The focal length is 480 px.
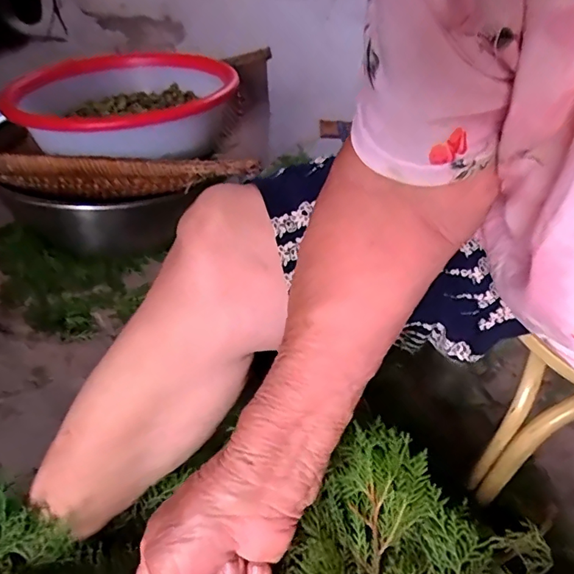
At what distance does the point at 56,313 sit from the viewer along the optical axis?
2.354ft

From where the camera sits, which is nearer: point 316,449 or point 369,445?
point 316,449

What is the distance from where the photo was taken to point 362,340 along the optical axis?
26.6 centimetres

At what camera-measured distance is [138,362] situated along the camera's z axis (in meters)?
0.350

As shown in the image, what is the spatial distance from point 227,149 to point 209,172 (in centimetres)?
22.7

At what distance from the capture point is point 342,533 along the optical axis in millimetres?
317

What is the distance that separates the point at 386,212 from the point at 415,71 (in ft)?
0.258

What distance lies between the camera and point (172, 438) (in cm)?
37.9

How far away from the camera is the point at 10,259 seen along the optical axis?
2.582 ft

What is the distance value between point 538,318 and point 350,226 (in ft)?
0.372

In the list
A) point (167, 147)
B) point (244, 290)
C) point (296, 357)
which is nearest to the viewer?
point (296, 357)

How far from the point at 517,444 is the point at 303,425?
24.7 cm

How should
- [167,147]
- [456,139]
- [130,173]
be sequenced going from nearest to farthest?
[456,139], [130,173], [167,147]

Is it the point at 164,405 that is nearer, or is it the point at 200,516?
the point at 200,516

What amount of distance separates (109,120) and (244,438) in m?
0.527

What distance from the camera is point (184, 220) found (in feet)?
1.130

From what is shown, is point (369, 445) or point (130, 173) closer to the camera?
point (369, 445)

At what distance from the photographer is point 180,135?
76.8 centimetres

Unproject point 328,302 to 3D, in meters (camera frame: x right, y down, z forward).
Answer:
(0.023, 0.009, 0.266)

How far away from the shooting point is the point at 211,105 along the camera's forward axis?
72.4 centimetres

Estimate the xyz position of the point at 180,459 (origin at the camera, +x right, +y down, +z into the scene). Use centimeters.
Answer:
(-8.9, 14.5, 40.0)

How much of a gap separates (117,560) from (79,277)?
506 millimetres

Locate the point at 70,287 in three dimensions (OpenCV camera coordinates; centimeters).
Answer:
(-33.5, 0.2, 75.0)
